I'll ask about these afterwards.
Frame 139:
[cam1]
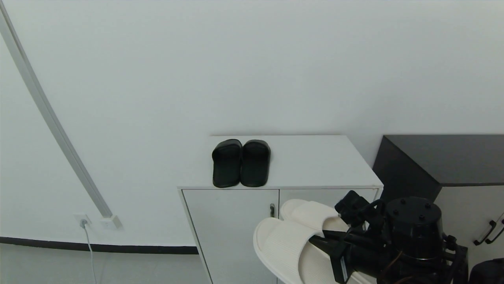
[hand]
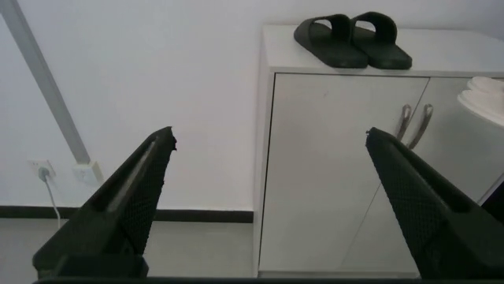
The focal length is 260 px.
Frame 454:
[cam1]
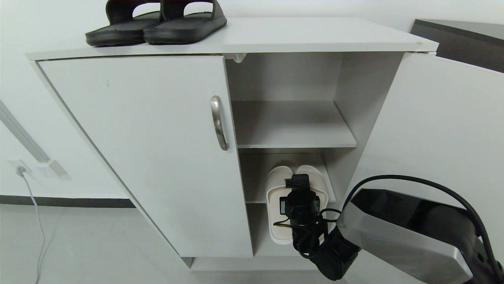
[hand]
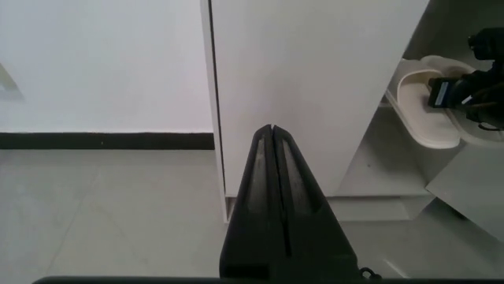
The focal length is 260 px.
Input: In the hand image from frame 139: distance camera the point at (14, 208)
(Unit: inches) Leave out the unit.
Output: 30.3
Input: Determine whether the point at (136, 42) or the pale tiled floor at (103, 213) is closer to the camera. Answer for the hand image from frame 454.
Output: point at (136, 42)
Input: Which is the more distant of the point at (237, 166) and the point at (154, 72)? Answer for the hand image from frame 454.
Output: point at (154, 72)
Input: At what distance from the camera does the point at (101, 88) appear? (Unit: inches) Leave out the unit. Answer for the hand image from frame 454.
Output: 20.3
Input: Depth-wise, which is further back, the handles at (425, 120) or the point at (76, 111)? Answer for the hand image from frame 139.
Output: point at (76, 111)
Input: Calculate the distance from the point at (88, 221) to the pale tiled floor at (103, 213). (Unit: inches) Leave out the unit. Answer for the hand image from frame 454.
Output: 1.3
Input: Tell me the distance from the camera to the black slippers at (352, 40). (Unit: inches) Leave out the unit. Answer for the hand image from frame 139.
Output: 14.2
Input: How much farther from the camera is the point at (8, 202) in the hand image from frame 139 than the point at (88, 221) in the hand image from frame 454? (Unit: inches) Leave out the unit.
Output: 9.4
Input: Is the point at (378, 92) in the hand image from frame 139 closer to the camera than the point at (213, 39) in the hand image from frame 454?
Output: Nope
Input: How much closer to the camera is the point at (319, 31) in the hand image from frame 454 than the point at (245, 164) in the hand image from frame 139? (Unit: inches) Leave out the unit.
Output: 17.8
